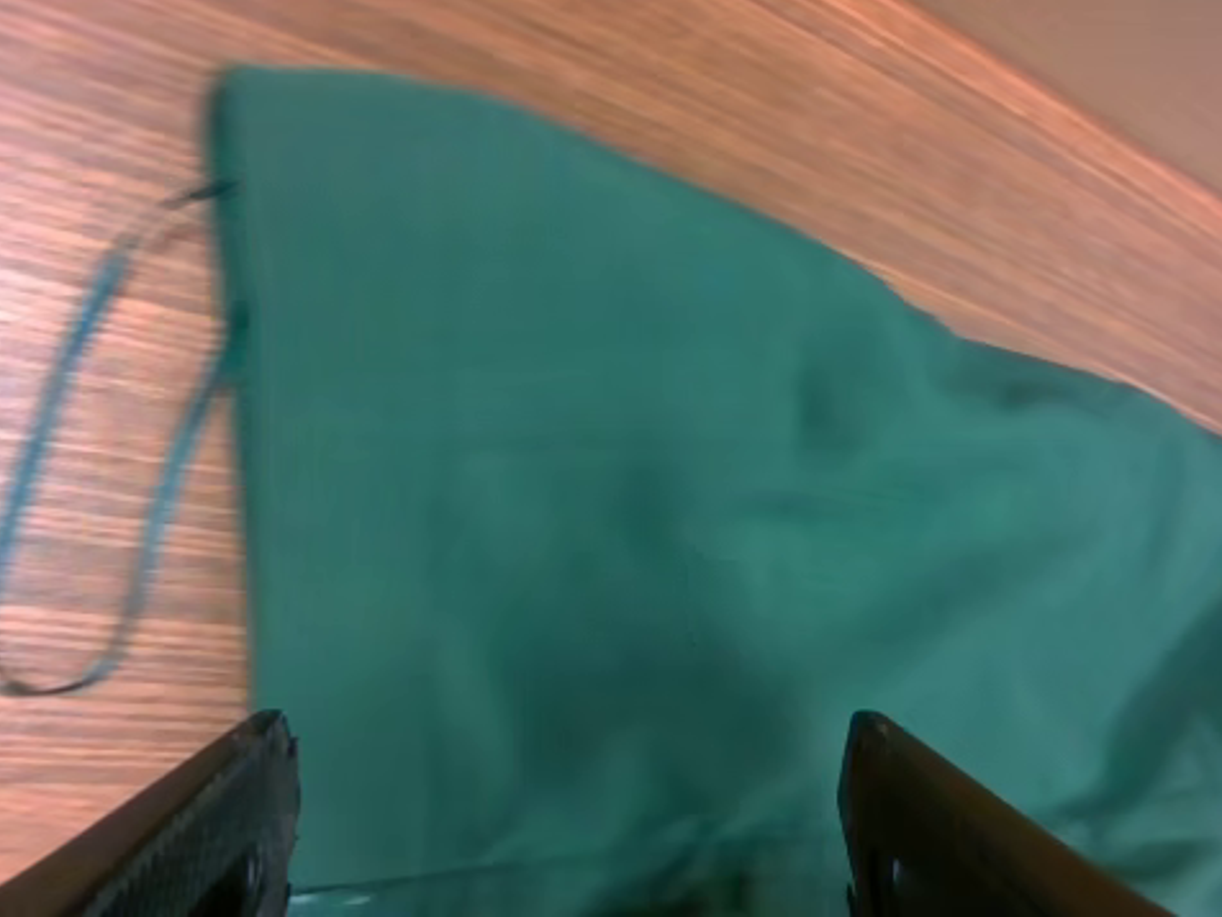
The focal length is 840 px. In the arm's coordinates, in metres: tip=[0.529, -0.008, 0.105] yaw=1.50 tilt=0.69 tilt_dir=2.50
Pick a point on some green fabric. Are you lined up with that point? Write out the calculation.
Green fabric: pixel (673, 509)
Where the gripper would land if lowered straight down: (381, 644)
Error right in the image ≈ 0.080 m
Error up in the image ≈ 0.034 m
Image right, in the arm's axes = (cos(yaw), sin(yaw)) = (cos(1.50), sin(1.50)) = (0.071, 0.997)
Image up, in the arm's axes = (-sin(yaw), cos(yaw)) = (-0.997, 0.071)
Move = error right * image right + error up * image up = 0.080 * (0.071, 0.997) + 0.034 * (-0.997, 0.071) = (-0.028, 0.082) m
Target = tip + move = (0.529, -0.008) + (-0.028, 0.082) = (0.501, 0.074) m
Length of the move = sqrt((-0.028)^2 + 0.082^2) = 0.087 m
Lined up (within 0.02 m)? 0.087 >= 0.02, so no
